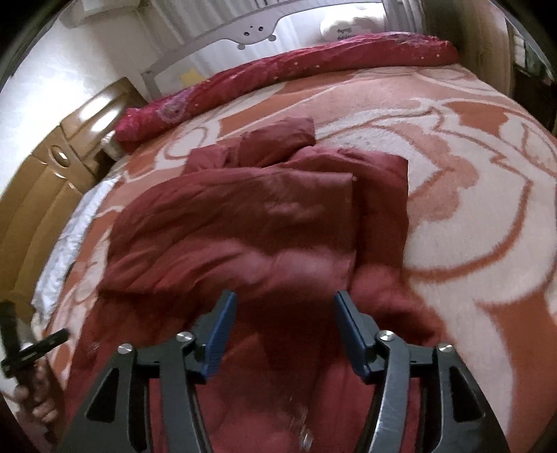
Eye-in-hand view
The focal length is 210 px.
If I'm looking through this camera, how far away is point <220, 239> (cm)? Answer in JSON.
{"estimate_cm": 17.4}

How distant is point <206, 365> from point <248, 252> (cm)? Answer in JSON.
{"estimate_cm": 10.1}

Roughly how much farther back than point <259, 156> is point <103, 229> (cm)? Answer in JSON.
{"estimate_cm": 21.3}

